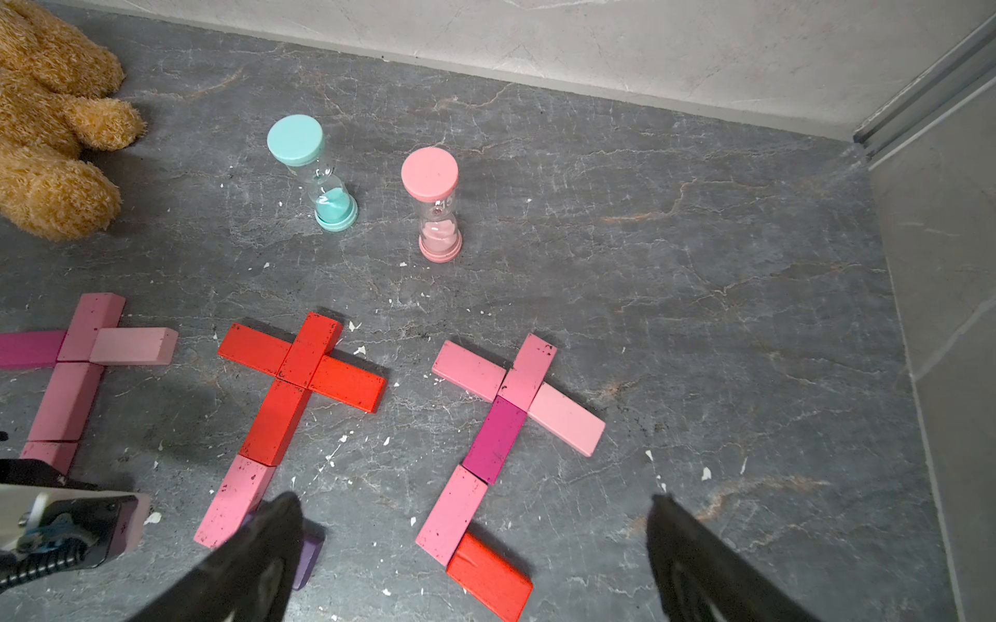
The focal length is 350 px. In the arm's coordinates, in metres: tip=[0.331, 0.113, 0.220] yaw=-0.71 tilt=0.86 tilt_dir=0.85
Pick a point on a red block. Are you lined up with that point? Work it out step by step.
Red block: pixel (489, 576)
Spot straight below the gripper: (477, 482)
Gap right in the picture ≈ 0.010 m
Gap up in the picture ≈ -0.058 m
Picture right, in the arm's axes = (cos(yaw), sin(yaw)) = (cos(-0.71), sin(-0.71)) = (0.758, -0.652)
Picture up, in the arm's axes = (-sin(yaw), cos(yaw)) = (0.652, 0.758)
Move = gap right * picture right + gap up * picture up = 0.010 * (0.758, -0.652) + (-0.058) * (0.652, 0.758) = (-0.030, -0.050) m
Target = tip + move = (0.331, 0.113) + (-0.030, -0.050) = (0.301, 0.063) m
Length of the move = sqrt((-0.030)^2 + (-0.050)^2) = 0.058 m
Lined up (within 0.02 m)? 0.058 >= 0.02, so no
